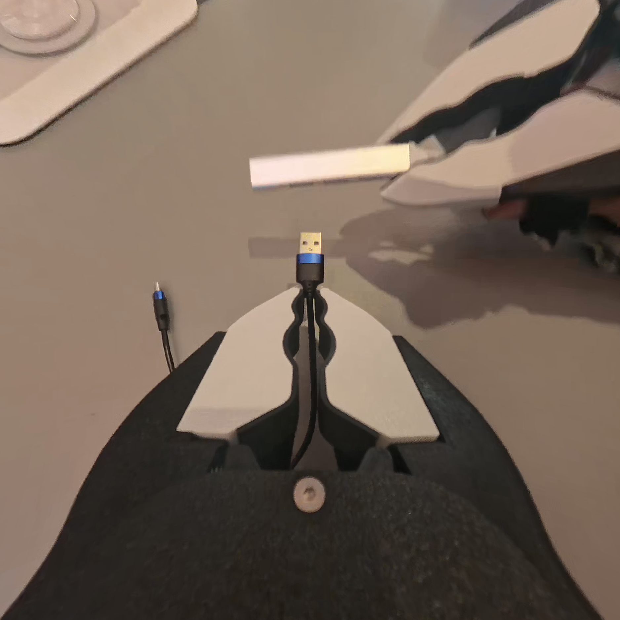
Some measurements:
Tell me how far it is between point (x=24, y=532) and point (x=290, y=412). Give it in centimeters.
Looks like 19.8 centimeters.

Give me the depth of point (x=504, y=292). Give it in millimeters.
Estimated at 200 millimeters.

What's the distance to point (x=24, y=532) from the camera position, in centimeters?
14.8 centimeters.

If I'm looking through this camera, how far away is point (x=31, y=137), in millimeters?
Roughly 210 millimeters.

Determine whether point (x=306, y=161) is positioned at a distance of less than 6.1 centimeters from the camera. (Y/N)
N

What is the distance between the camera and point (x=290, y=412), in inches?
Around 2.7 inches.

